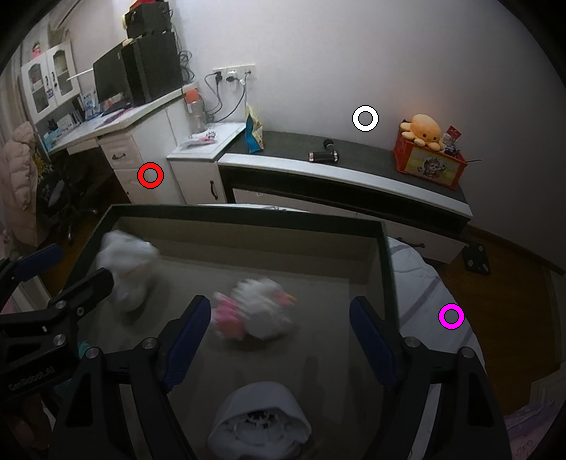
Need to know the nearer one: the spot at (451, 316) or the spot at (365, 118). the spot at (451, 316)
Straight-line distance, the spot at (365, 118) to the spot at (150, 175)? 1075 mm
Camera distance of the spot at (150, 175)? 883 mm
